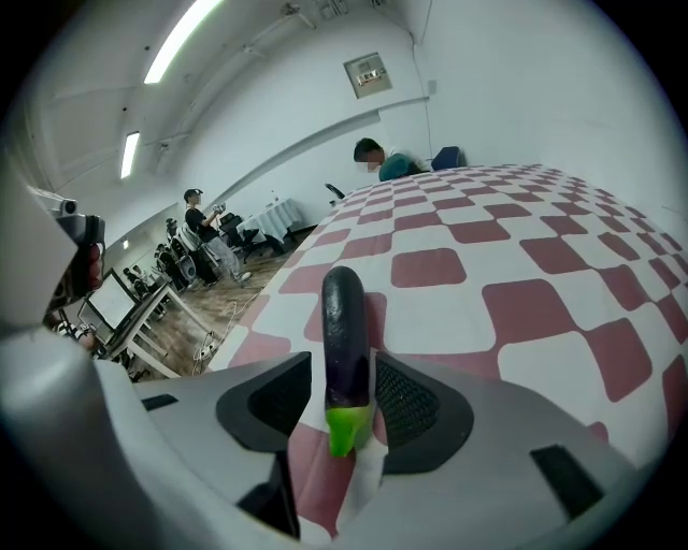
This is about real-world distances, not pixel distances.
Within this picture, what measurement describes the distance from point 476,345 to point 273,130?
3.12 metres

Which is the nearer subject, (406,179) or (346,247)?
(346,247)

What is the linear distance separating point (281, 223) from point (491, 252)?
2429mm

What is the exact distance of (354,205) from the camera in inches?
20.29

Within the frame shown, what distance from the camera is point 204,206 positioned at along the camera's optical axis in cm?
313.5

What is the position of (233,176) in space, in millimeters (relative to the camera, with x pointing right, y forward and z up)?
(-2131, 2521, 1908)

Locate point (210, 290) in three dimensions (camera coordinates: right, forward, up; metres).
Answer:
(-2.626, 2.668, -0.318)

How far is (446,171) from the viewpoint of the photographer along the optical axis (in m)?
0.56

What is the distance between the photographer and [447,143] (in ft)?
4.47

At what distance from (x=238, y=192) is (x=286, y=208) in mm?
1583

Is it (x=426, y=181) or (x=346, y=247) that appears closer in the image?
(x=346, y=247)

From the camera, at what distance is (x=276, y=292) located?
255 millimetres

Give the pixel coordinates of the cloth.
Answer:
(505,247)

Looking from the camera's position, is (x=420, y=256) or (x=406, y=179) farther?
(x=406, y=179)

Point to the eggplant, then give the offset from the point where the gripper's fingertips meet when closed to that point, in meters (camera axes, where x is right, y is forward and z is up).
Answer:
(345,322), offset (0.009, 0.001, 0.020)

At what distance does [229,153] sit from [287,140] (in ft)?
4.23

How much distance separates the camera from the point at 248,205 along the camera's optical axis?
2.95 meters

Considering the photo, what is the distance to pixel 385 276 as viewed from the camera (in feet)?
0.64

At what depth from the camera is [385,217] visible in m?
0.34
